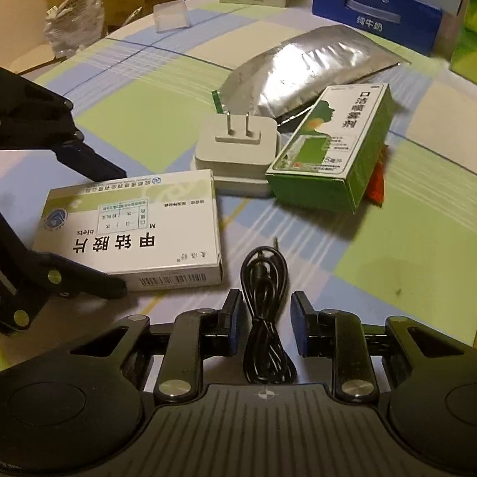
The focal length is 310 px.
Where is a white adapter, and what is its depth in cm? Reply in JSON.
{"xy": [237, 146], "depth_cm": 21.1}
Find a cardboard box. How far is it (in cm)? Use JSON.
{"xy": [385, 13], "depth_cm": 39.7}
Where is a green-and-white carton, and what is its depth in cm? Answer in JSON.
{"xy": [149, 231], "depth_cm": 16.7}
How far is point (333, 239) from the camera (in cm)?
20.4
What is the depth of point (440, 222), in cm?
21.7
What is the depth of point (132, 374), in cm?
6.5
